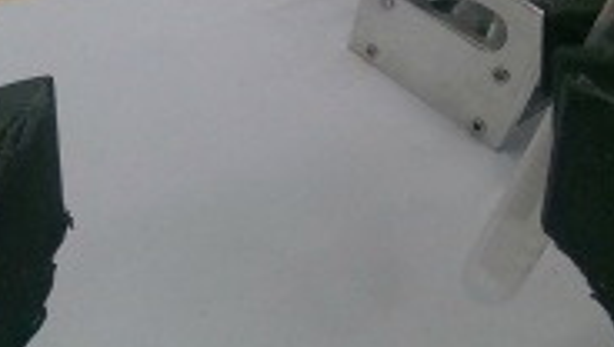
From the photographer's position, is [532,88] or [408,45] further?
[408,45]

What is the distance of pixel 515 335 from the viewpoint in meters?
0.277

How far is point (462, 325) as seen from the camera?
27.5cm

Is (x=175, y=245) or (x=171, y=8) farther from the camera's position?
(x=171, y=8)

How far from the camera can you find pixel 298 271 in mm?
277

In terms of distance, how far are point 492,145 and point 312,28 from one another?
121mm

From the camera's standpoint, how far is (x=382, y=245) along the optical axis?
29.7 centimetres

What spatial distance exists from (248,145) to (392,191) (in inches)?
2.59

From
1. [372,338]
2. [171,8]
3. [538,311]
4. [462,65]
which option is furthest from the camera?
[171,8]

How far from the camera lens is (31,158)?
0.276ft

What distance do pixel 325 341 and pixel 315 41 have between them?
0.194 meters

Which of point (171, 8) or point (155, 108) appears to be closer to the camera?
point (155, 108)

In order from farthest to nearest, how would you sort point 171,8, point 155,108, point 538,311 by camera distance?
point 171,8 > point 155,108 > point 538,311

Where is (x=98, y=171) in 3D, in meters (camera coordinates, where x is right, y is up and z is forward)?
(-0.086, 0.001, 0.292)

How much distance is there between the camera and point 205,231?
0.925ft

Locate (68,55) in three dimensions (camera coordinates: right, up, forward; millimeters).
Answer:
(-118, 58, 346)

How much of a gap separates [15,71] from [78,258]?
0.120m

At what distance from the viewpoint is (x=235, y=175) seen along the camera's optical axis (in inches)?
12.14

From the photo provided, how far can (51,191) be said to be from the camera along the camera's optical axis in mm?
92

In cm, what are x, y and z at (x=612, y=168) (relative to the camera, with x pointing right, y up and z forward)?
(3.6, 0.1, 9.1)

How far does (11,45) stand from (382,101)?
0.187m

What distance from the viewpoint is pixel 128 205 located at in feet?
0.928

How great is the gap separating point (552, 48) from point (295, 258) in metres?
0.134
